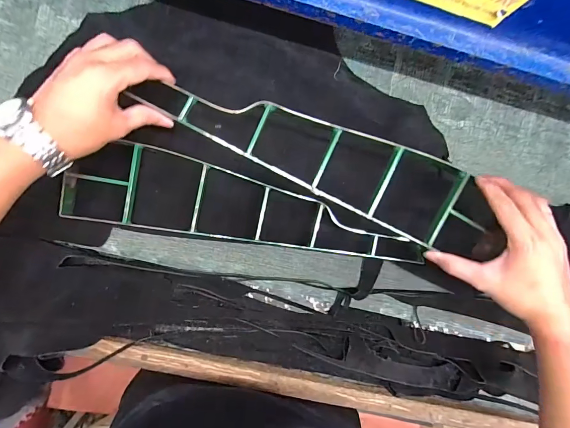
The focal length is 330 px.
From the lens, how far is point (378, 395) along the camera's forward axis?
0.482 m

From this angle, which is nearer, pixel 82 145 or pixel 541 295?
pixel 82 145

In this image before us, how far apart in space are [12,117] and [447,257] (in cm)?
45.7

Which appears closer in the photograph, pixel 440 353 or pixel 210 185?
pixel 210 185

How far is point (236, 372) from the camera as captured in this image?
461 millimetres

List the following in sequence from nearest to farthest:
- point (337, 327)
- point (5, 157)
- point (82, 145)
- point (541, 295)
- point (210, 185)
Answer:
point (5, 157)
point (82, 145)
point (541, 295)
point (210, 185)
point (337, 327)

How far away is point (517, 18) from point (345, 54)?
0.204m

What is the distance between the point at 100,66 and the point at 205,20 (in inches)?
7.96

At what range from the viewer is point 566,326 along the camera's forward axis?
336mm

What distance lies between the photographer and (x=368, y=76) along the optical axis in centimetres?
47.7

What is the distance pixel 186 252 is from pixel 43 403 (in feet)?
4.472

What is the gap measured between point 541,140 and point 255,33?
0.455 m

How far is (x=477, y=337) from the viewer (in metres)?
0.530

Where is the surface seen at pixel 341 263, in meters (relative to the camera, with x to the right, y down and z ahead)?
(0.081, 0.071, 0.480)

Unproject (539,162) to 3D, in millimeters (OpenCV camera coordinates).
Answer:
(386, -78, 511)

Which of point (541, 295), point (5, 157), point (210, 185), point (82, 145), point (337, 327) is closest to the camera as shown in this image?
point (5, 157)

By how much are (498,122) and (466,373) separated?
37.3 centimetres

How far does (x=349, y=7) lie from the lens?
35.5 centimetres

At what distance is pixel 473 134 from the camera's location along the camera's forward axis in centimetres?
50.0

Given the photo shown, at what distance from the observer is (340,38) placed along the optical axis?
476 mm

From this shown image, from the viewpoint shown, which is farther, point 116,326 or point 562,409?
point 116,326

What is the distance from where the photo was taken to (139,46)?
32.6cm

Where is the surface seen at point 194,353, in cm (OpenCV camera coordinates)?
(-12.5, 19.3, 46.3)
